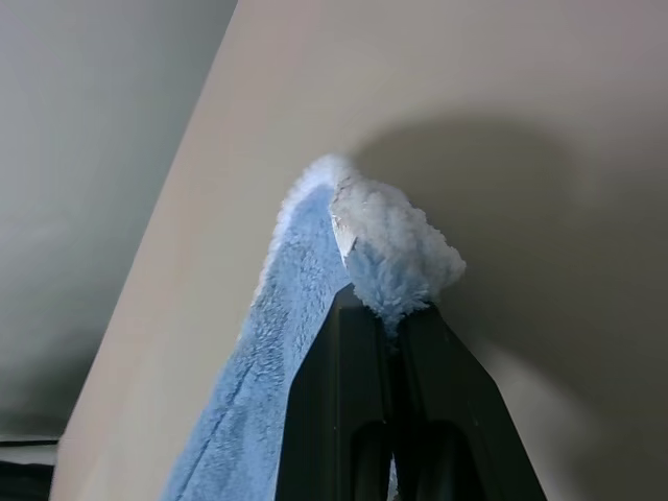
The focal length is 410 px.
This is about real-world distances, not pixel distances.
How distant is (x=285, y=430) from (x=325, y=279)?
0.219 ft

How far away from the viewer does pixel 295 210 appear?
138 millimetres

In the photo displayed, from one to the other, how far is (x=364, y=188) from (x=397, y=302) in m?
0.026

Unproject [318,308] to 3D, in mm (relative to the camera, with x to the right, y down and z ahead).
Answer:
(-3, 18, 127)

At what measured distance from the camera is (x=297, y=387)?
66mm

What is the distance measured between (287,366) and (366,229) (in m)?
0.079

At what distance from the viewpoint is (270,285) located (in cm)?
14.7

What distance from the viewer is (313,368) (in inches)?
2.62

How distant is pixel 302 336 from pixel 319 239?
0.105 feet

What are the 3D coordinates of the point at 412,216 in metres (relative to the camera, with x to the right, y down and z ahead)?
(0.016, -0.006, 0.079)

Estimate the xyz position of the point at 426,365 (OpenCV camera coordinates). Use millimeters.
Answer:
(15, 18, 64)

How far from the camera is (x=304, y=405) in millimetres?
62

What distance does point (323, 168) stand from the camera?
0.132m

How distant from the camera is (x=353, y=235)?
78 mm

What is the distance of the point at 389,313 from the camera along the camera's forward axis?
0.231 ft

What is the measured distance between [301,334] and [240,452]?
62 mm

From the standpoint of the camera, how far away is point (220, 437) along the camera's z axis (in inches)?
6.47
